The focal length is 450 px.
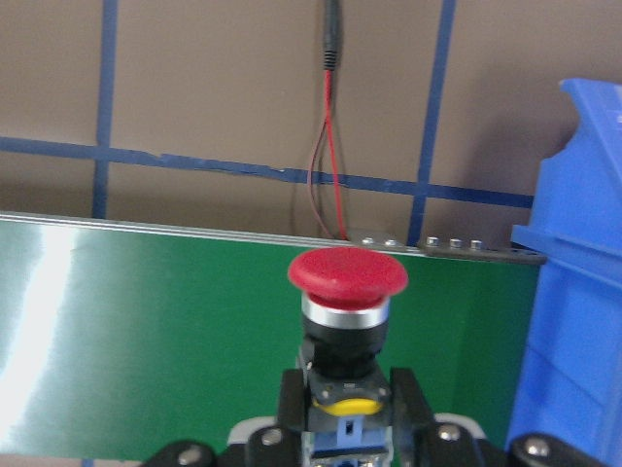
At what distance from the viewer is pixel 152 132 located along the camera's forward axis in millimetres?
324

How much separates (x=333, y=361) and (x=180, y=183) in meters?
0.222

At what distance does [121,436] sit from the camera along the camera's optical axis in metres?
0.284

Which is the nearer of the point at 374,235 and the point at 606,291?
the point at 606,291

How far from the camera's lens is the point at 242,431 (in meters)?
0.129

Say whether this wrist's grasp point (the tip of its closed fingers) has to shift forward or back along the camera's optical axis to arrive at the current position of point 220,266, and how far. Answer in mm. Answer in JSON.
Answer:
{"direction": "forward", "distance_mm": 114}

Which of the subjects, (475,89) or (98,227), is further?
(475,89)

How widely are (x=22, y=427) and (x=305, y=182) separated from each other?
0.244 metres

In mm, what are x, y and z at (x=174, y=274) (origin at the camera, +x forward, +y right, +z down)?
(272, -86, 27)

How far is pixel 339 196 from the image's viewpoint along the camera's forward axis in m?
0.340

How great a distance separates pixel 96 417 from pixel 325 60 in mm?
280

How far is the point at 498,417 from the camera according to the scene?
0.303 meters

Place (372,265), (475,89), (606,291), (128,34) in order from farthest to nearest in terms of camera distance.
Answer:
(475,89) → (128,34) → (606,291) → (372,265)

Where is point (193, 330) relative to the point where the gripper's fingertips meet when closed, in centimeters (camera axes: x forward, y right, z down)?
(11.9, -8.7, 0.2)

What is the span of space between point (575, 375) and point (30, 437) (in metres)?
0.338

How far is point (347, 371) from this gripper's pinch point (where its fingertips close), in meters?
0.014

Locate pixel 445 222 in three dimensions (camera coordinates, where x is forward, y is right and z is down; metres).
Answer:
(0.349, 0.100, -0.006)

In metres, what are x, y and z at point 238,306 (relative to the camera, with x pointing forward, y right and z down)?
(0.278, -0.049, 0.047)

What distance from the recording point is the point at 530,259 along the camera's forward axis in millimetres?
289

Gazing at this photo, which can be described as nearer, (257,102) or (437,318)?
(437,318)

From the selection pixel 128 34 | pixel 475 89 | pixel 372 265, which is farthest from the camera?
pixel 475 89

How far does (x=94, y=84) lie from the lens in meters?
0.316

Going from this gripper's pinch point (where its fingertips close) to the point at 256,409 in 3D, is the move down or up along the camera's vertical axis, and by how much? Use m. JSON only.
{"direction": "down", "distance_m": 0.054}

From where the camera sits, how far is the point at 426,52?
328 mm

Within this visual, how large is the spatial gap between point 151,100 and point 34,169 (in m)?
0.098

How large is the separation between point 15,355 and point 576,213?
0.362 meters

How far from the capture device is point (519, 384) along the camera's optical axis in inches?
11.94
